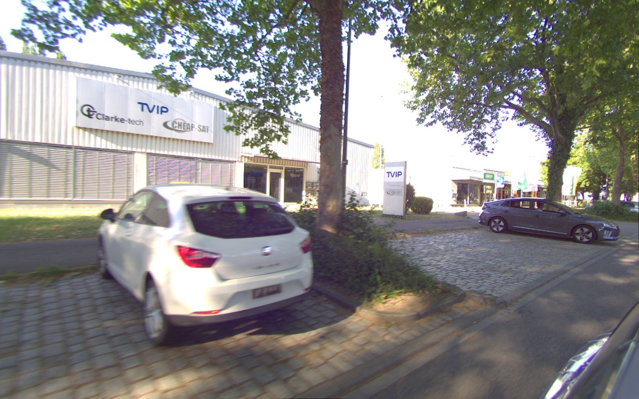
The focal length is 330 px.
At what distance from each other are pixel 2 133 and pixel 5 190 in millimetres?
2122

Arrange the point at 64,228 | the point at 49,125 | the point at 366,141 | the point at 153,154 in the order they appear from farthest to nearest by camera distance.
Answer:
1. the point at 366,141
2. the point at 153,154
3. the point at 49,125
4. the point at 64,228

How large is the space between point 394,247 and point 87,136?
1402 centimetres

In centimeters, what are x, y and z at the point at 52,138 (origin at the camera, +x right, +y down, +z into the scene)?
(-1091, -230, 1371)

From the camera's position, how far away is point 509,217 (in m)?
12.9

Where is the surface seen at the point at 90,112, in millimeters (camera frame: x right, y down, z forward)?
(-9823, -3511, 14409)

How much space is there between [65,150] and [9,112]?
2141 mm

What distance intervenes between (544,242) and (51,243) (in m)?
13.2

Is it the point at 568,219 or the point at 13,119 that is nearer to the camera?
the point at 568,219

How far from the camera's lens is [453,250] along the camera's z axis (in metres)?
8.33

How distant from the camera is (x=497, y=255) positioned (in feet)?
25.8

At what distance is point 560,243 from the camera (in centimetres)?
1037

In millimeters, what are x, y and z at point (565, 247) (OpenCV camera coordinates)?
(7291, 1459, 9607)

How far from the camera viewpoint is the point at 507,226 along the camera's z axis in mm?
12953

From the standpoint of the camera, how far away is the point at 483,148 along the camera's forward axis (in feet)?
65.5

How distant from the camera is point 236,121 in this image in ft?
35.5

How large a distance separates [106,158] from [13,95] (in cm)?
378

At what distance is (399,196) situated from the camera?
15777 millimetres

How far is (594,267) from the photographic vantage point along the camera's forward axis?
7.13 meters

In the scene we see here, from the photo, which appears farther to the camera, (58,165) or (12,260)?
(58,165)

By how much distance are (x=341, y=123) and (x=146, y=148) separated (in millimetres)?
13322

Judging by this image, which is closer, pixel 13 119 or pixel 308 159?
pixel 13 119

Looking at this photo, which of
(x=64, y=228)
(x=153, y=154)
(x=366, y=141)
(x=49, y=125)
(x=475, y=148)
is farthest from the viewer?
(x=366, y=141)
